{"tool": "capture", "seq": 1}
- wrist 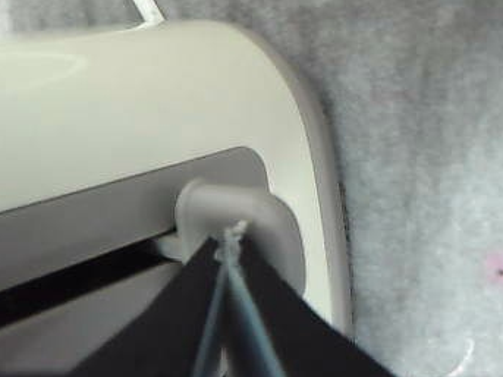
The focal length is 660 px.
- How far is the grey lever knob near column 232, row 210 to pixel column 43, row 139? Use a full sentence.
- Measured point to point, the grey lever knob near column 232, row 210 and pixel column 43, row 139 are 4.4 cm apart.
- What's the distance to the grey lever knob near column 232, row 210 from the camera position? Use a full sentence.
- The z-distance from the camera to the grey lever knob near column 232, row 210 is 14.9 cm.
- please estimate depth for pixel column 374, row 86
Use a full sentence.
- Relative to the camera, pixel column 374, row 86 sits at a depth of 19.2 cm.
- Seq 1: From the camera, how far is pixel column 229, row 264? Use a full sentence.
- The camera is separated from pixel column 229, row 264 by 11.6 cm.
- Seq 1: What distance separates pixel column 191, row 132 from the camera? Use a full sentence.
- Looking through the camera, pixel column 191, row 132 is about 15.8 cm away.
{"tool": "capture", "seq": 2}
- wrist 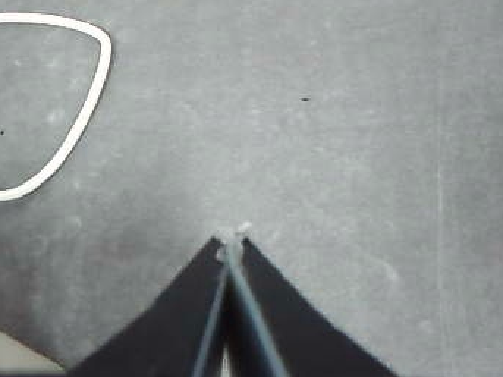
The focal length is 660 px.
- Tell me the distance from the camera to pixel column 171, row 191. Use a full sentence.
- In camera coordinates, pixel column 171, row 191 has a depth of 44.3 cm.
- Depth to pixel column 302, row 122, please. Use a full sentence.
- The z-distance from the camera to pixel column 302, row 122 is 45.2 cm.
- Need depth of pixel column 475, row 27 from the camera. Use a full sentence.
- In camera coordinates, pixel column 475, row 27 has a depth of 46.5 cm.
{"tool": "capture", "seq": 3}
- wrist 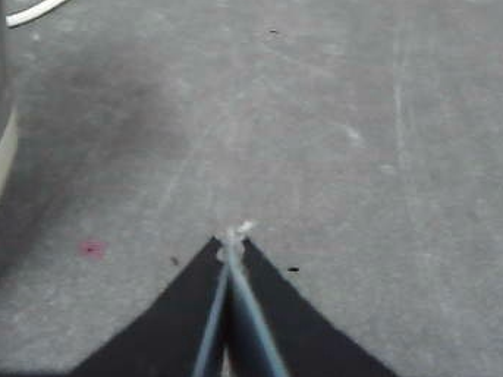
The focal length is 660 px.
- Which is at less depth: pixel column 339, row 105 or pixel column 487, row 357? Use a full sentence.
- When pixel column 339, row 105 and pixel column 487, row 357 are compared by distance to the camera, the closer is pixel column 487, row 357.
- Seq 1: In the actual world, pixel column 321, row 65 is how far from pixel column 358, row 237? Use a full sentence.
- Pixel column 321, row 65 and pixel column 358, row 237 sit about 5.6 cm from each other.
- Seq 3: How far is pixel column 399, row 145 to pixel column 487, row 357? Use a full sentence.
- The vector from pixel column 399, row 145 to pixel column 487, row 357 has a length of 14.3 cm.
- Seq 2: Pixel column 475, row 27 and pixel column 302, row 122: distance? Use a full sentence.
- The vector from pixel column 475, row 27 to pixel column 302, row 122 has a length of 14.3 cm.
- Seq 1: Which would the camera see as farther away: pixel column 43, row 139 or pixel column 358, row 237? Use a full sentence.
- Ranking pixel column 43, row 139 and pixel column 358, row 237 by depth, the farther comes out as pixel column 358, row 237.
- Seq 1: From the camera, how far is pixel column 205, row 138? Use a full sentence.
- The scene depth at pixel column 205, row 138 is 16.0 cm.
